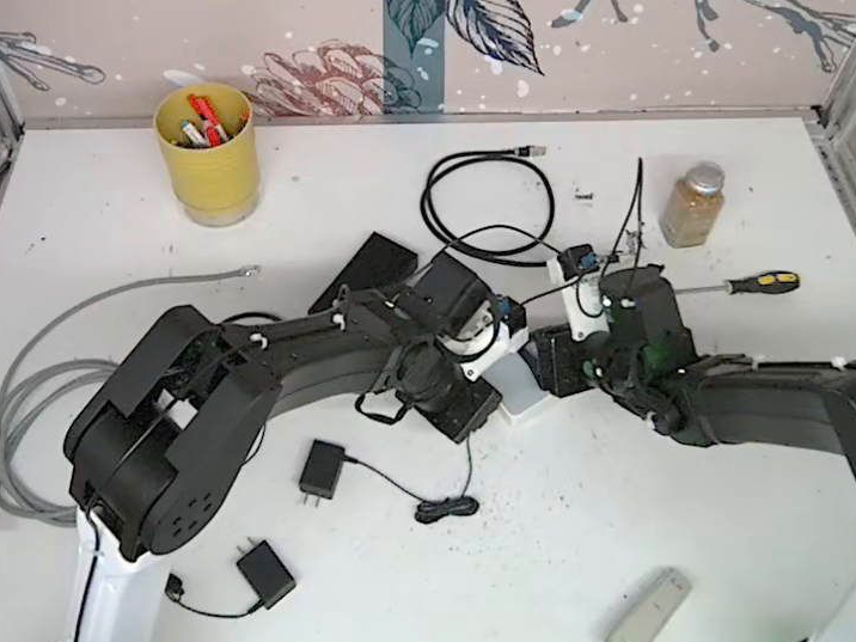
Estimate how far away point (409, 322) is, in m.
0.735
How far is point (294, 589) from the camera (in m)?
0.832
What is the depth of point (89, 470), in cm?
54.4
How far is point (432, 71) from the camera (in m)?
1.220
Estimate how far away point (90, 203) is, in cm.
115.5
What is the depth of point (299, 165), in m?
1.170
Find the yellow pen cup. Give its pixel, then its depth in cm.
(211, 134), 106.4 cm
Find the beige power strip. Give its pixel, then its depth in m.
(646, 621), 0.780 m
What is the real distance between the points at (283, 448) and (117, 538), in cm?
39.0
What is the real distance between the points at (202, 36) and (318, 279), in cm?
38.1
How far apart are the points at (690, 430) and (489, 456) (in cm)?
25.9
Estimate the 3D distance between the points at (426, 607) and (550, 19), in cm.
73.5
